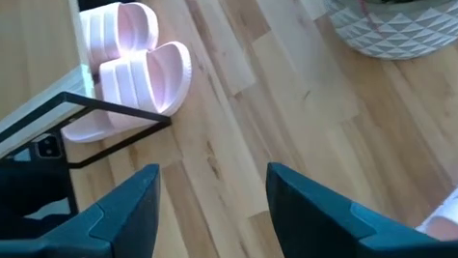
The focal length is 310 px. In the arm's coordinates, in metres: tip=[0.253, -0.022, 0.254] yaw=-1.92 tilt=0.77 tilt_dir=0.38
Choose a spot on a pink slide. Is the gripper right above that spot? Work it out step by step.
Pink slide: pixel (146, 77)
Spot straight below the gripper: (334, 179)
Gap right in the image ≈ -0.212 m
Gap up in the image ≈ 0.133 m
Image right, in the arm's axes = (cos(yaw), sin(yaw)) = (cos(-1.92), sin(-1.92)) = (-0.342, -0.940)
Image up, in the arm's axes = (-sin(yaw), cos(yaw)) = (0.940, -0.342)
Move = gap right × image right + gap up × image up = -0.212 × (-0.342, -0.940) + 0.133 × (0.940, -0.342) = (0.198, 0.154) m
Target = tip + move = (0.253, -0.022) + (0.198, 0.154) = (0.451, 0.132) m
Length of the move = √(0.198² + 0.154²) = 0.251 m
Lined up (within 0.02 m)? 0.251 ≥ 0.02, so no
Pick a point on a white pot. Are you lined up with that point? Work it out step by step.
White pot: pixel (419, 25)
Spot straight below the gripper: (334, 179)
Gap right in the image ≈ 0.080 m
Gap up in the image ≈ 0.109 m
Image right, in the arm's axes = (cos(yaw), sin(yaw)) = (cos(-1.92), sin(-1.92)) = (-0.342, -0.940)
Image up, in the arm's axes = (-sin(yaw), cos(yaw)) = (0.940, -0.342)
Move = gap right × image right + gap up × image up = 0.080 × (-0.342, -0.940) + 0.109 × (0.940, -0.342) = (0.075, -0.112) m
Target = tip + move = (0.253, -0.022) + (0.075, -0.112) = (0.328, -0.134) m
Length of the move = √(0.075² + (-0.112)²) = 0.135 m
Lined up (within 0.02 m)? 0.135 ≥ 0.02, so no
